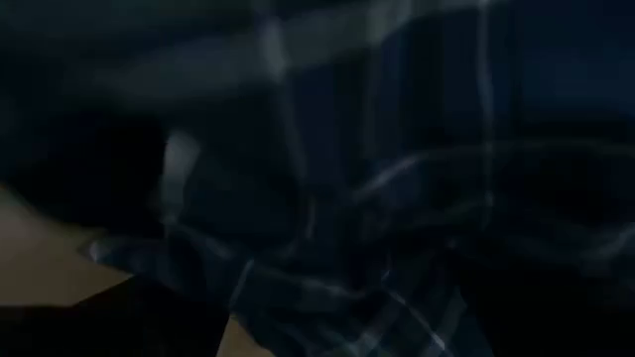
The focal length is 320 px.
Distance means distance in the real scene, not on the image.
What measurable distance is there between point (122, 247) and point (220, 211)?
0.031 metres

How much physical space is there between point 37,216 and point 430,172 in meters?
0.128

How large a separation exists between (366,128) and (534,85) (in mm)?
65

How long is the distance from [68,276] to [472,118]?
0.143 m

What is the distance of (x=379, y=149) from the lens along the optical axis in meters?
0.119

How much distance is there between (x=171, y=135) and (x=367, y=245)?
7.7 centimetres

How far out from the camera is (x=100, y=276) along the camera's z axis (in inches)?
3.79

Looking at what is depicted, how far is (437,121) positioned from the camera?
12.1 centimetres

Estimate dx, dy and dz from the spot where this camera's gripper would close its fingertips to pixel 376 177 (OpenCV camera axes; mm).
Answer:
(11, -21, 10)

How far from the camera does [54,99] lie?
91 millimetres

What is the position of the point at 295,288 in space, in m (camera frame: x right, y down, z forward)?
(-0.009, 0.037, 0.112)

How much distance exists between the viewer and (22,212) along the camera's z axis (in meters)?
0.089

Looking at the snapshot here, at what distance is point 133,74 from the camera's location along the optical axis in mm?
97

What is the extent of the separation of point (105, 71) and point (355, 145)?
82 mm

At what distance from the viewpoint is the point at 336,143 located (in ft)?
0.377

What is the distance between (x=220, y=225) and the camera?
105 mm

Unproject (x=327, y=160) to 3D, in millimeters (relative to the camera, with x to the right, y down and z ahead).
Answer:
(3, -8, 114)

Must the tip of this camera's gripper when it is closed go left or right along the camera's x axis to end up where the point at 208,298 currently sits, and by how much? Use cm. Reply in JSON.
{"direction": "left", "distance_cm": 3.9}

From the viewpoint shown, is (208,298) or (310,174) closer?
(208,298)

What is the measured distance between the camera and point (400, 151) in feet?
0.398

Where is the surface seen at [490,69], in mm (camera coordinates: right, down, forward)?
(64, -42, 119)

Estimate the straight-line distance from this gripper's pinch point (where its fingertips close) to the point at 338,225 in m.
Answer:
0.008

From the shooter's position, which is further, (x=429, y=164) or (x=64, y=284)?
(x=429, y=164)

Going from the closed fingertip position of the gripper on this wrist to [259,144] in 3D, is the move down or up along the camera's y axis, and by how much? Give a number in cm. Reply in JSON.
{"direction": "up", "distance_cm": 3.2}

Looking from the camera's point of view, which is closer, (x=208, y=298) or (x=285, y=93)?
(x=208, y=298)
